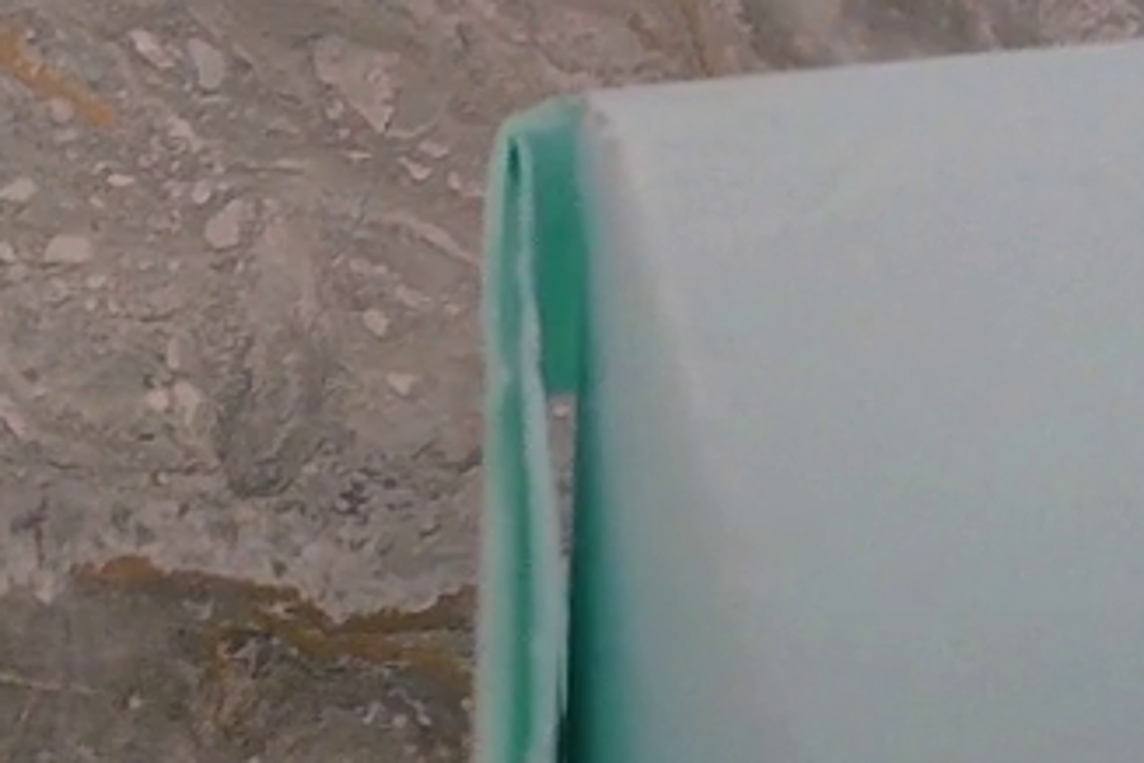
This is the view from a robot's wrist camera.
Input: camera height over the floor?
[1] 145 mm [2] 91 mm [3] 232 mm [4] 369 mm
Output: 1
